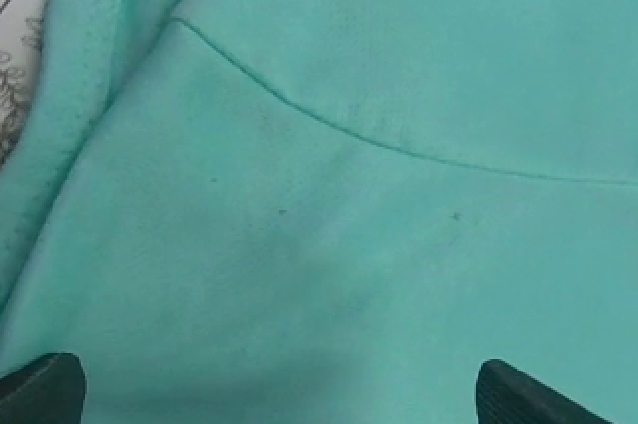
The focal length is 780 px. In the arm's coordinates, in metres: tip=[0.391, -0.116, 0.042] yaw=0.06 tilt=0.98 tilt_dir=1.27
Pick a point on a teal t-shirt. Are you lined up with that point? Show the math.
Teal t-shirt: at (454, 98)
Going straight down, the gripper lands at: (219, 365)
Gap right in the picture ≈ 0.062 m
Gap up in the picture ≈ 0.065 m
Picture right, in the arm's axes = (cos(yaw), sin(yaw)) = (cos(0.06), sin(0.06)) = (0.998, 0.060)
Picture up, in the arm's axes = (-sin(yaw), cos(yaw)) = (-0.060, 0.998)
Move = gap right × picture right + gap up × picture up = 0.062 × (0.998, 0.060) + 0.065 × (-0.060, 0.998) = (0.058, 0.069) m
Target = tip + move = (0.391, -0.116) + (0.058, 0.069) = (0.449, -0.047) m
Length of the move = √(0.058² + 0.069²) = 0.090 m
Lined up (within 0.02 m)? 0.090 ≥ 0.02, so no
